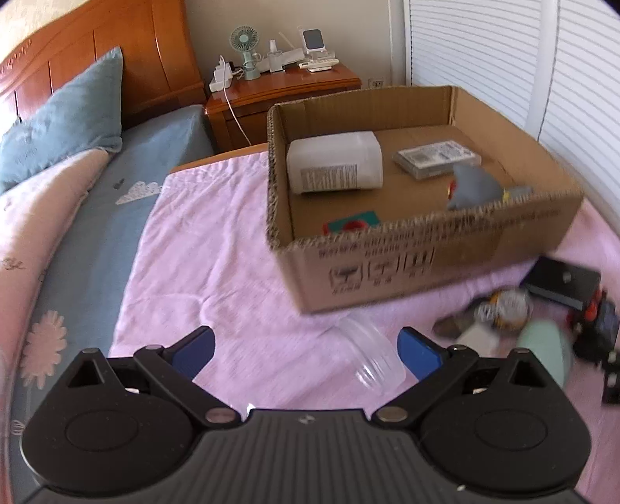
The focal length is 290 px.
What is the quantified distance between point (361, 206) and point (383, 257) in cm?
9.4

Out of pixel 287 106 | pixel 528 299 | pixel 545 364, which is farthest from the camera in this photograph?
pixel 287 106

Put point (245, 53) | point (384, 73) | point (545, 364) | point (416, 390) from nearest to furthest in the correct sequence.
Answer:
point (416, 390), point (545, 364), point (245, 53), point (384, 73)

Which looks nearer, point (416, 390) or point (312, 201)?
point (416, 390)

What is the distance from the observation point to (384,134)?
344 millimetres

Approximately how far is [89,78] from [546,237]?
45.38 inches

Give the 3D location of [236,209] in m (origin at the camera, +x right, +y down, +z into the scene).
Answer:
(-0.078, -0.045, 0.300)

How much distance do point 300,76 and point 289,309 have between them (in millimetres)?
848

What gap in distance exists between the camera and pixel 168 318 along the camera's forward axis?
0.730ft

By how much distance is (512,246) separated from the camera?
17.9 centimetres

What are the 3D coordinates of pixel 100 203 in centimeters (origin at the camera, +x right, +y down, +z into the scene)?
(-47.9, -11.6, 53.5)

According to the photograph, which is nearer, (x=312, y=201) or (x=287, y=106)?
(x=312, y=201)

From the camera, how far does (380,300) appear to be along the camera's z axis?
0.204 metres

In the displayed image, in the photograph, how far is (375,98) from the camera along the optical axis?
1.052ft

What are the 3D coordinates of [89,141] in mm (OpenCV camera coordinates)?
(-638, -328, 625)

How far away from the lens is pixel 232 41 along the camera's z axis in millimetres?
776

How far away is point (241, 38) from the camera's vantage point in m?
0.766

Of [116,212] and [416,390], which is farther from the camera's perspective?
[116,212]

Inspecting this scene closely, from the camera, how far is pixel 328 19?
34.70 inches

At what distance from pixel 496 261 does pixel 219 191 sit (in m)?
0.295

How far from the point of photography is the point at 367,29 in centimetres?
92.5

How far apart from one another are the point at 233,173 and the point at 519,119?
26.87 inches

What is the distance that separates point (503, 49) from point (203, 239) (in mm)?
795
